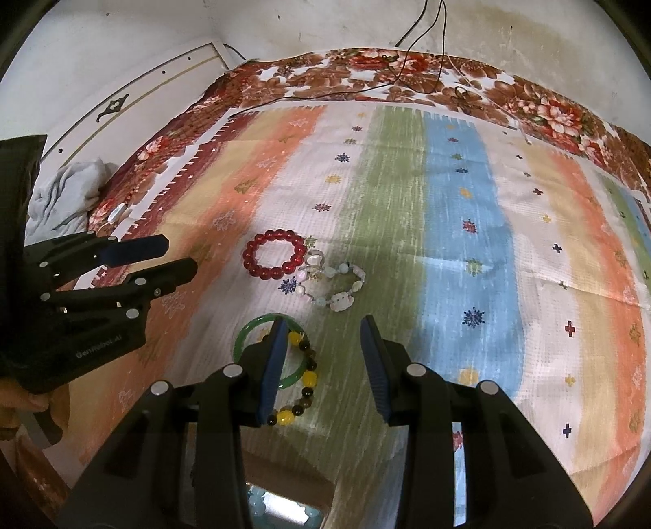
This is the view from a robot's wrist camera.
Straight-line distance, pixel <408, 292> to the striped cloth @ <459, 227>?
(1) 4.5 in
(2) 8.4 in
(1) 4.5 in
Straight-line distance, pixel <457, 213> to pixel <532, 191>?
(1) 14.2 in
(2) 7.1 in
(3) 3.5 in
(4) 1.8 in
(2) 7.1 in
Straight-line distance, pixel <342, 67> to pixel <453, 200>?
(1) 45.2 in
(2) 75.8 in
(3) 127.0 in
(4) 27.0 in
(4) 27.0 in
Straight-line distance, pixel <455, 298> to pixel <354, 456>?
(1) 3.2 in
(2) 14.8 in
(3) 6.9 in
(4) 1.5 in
(3) 6.9 in
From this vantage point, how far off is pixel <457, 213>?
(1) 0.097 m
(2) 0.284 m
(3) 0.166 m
(2) 0.284 m
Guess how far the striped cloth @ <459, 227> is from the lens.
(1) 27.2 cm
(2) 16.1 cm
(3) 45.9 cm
(1) 27.2 cm
